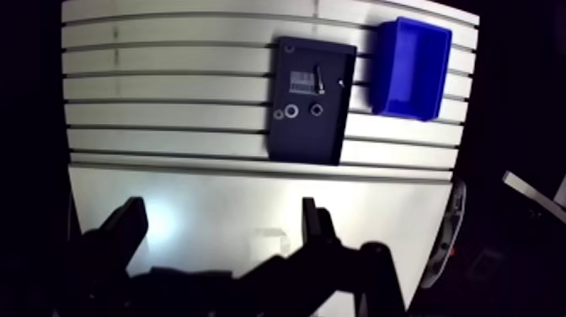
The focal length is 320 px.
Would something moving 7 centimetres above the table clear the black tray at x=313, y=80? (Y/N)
Y.
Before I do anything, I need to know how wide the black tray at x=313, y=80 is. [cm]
12.4 centimetres.
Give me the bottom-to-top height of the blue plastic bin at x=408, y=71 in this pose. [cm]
7.5 centimetres.
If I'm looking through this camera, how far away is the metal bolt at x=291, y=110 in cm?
54.4 centimetres.
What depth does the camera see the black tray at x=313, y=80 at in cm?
52.6 centimetres.
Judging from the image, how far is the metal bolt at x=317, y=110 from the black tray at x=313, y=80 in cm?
5.1 centimetres.
